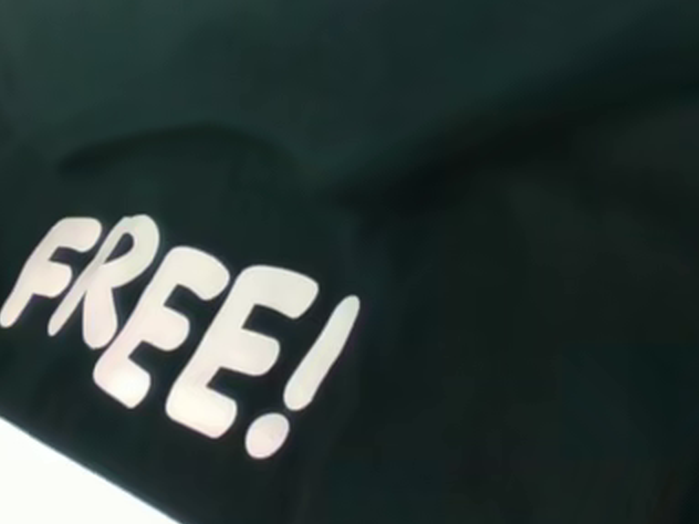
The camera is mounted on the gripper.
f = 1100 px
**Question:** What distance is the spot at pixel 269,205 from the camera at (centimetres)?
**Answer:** Roughly 39.5 centimetres from the viewpoint.

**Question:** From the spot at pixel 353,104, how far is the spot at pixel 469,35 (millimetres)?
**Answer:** Estimated: 48 millimetres.

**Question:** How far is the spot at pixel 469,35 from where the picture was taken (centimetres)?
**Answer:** Depth: 37.3 centimetres.

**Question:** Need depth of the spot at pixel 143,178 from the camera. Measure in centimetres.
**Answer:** I'd say 43.4 centimetres.

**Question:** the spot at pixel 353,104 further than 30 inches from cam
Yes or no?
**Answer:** no

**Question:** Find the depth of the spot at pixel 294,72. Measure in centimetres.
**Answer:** About 41.4 centimetres.

